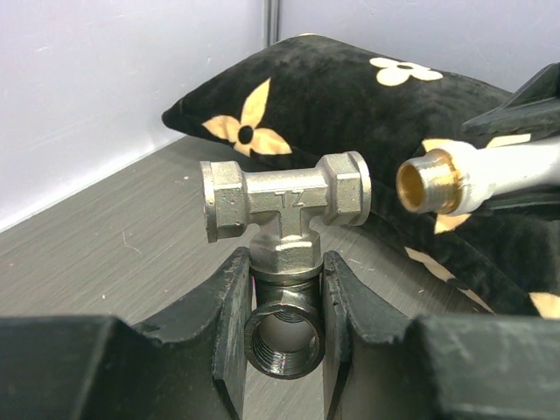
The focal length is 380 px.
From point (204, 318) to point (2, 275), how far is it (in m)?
0.544

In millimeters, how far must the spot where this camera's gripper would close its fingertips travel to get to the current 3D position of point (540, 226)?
394

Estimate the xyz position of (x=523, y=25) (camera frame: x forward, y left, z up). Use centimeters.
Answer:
(61.3, -40.5, 30.6)

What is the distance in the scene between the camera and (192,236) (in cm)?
56.4

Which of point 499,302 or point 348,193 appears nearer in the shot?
point 348,193

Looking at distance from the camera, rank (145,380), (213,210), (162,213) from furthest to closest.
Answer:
(162,213)
(213,210)
(145,380)

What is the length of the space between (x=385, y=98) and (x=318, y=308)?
0.457 metres

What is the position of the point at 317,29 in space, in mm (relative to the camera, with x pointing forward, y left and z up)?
(831, -83, 399)

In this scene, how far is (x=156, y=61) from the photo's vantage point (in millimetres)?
674

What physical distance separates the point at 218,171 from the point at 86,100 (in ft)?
1.913

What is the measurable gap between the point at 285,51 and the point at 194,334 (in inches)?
24.93

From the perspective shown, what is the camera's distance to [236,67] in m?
0.639

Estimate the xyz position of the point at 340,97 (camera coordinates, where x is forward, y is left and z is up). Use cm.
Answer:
(54.5, -8.8, 16.3)

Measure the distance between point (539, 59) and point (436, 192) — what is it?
26.55 inches

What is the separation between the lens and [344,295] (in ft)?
0.316

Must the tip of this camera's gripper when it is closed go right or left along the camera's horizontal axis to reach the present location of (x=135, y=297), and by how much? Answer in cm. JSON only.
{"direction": "left", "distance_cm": 18.4}

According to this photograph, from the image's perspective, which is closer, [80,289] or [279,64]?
[80,289]

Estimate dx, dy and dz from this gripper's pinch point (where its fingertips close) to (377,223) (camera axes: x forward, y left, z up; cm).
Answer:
(40.0, -14.1, -0.1)

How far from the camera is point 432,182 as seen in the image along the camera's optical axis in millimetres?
129

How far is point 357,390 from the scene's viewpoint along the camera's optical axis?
6.1 centimetres

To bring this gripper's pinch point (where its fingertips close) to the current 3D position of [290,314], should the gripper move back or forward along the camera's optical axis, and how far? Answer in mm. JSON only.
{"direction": "back", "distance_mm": 24}

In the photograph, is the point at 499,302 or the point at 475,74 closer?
the point at 499,302

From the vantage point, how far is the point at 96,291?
0.484 m

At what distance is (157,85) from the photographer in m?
0.697

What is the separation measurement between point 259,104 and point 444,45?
383 mm

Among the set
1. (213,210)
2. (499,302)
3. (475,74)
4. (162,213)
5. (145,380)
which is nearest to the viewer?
(145,380)

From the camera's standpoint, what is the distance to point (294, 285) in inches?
4.87
